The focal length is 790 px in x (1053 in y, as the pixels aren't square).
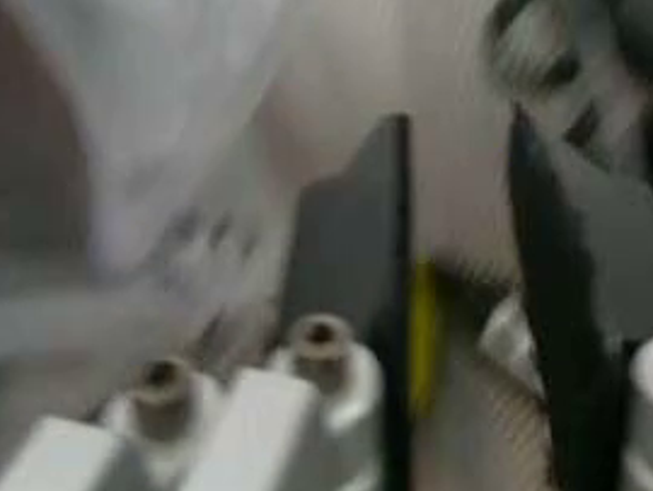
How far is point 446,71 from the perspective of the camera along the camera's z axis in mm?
223

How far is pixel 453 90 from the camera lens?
8.86 inches

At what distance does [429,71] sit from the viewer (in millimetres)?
225

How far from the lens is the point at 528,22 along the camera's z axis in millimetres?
210
